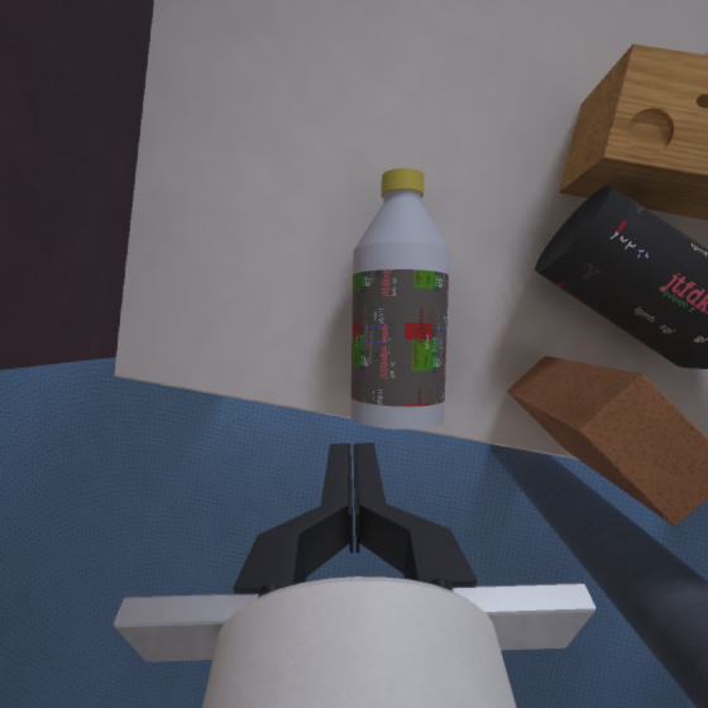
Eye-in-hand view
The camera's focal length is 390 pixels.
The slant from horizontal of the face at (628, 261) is 17 deg.
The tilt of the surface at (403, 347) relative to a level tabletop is 5 deg.
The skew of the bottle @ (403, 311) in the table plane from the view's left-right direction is 89 deg.
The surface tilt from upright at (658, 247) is 80 deg.
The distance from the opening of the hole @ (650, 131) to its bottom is 0.4 cm.
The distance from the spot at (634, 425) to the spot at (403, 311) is 13.5 cm.
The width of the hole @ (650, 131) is 2.6 cm.
